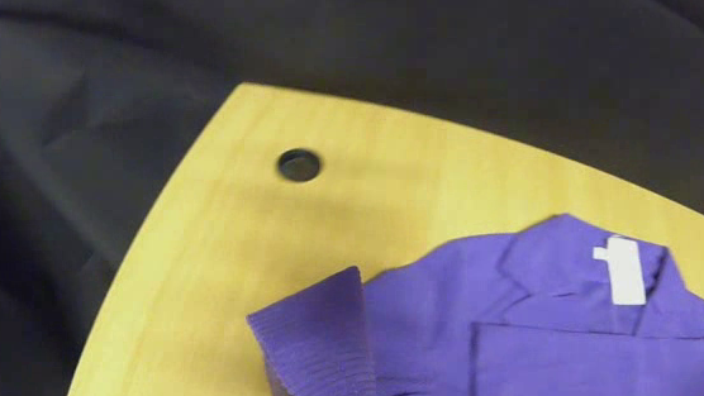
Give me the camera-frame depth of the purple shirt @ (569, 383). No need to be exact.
Its depth is about 13 in.
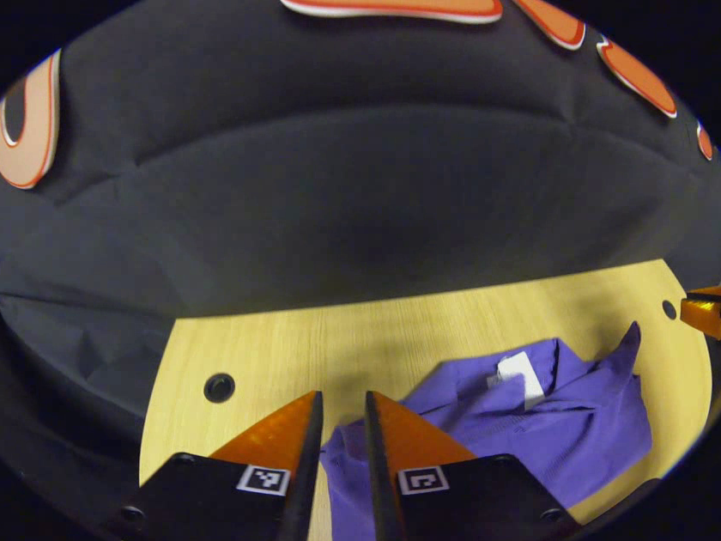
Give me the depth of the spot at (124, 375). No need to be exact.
Its depth is about 17 in.
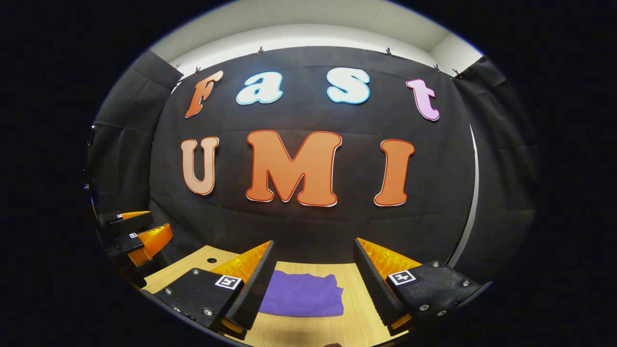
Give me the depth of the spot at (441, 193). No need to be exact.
Its depth is about 21 in.
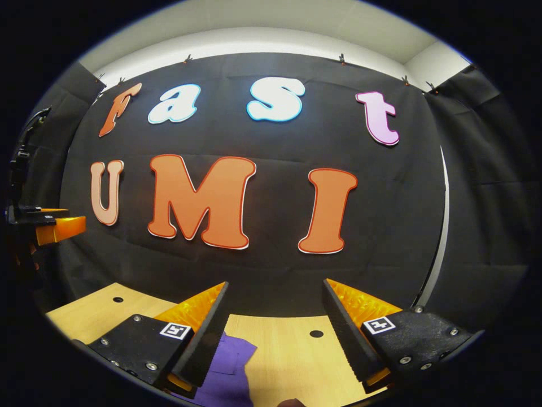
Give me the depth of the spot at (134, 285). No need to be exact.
Its depth is about 22 in.
